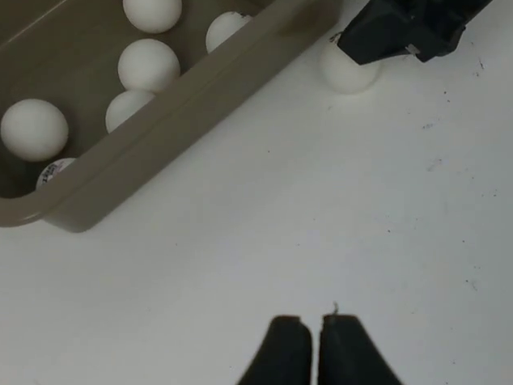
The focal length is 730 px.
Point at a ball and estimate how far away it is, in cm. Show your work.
Location: (32, 128)
Edge pixels: (11, 153), (56, 108)
Span in the image = sqrt((56 - 11)^2 + (153 - 108)^2) = 64 px
True span: about 3.9 cm
Distance = focal length * true span / span in the image = 730 * 3.9 / 64 = 44.5 cm
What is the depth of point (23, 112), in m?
0.459
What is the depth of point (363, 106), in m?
0.487
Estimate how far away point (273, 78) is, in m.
0.504
